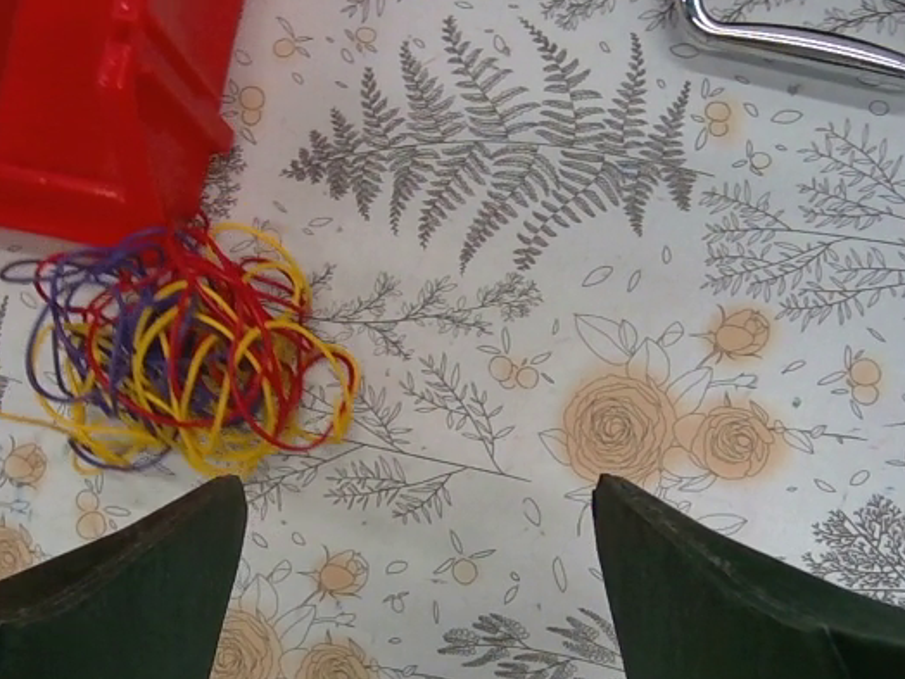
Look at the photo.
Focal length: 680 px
### how much do we shift the wrist sideways to center the fingers on the red bin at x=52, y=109
Give it in centimetres. Use a full sentence.
Measured sideways from the fingers, the position of the red bin is 15.6 cm to the left.

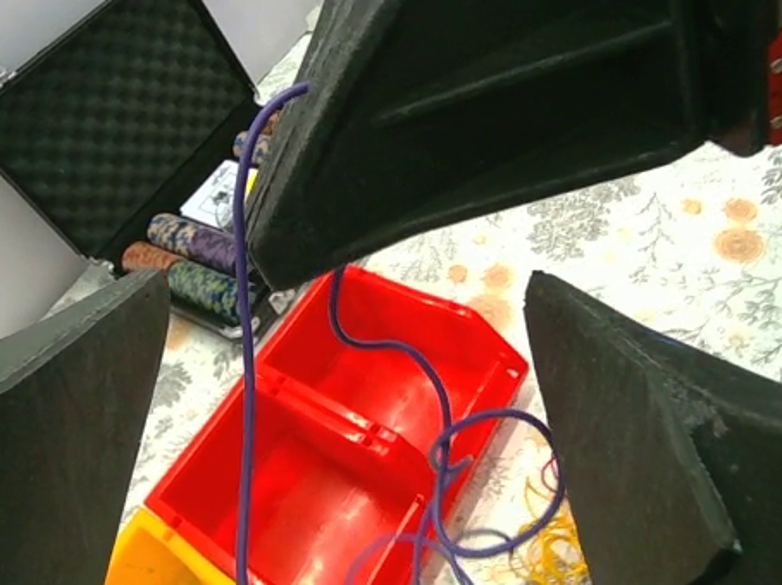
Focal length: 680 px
### how much do we shift the wrist sideways to center the fingers on the yellow bin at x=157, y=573
Give it in centimetres. Use a full sentence.
Measured sideways from the fingers, the position of the yellow bin is 13.9 cm to the left.

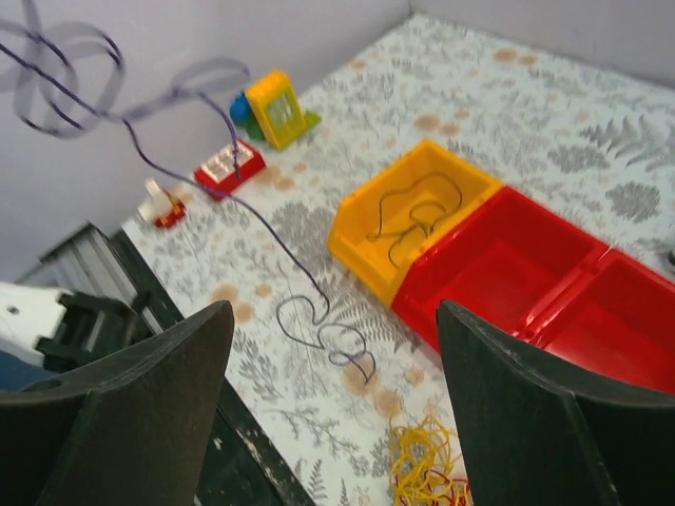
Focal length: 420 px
### how much do we shift the wrist sideways to center the fingers on the yellow bin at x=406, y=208
Give it in centimetres. Use a full sentence.
Measured sideways from the fingers, the position of the yellow bin is 9.1 cm to the right.

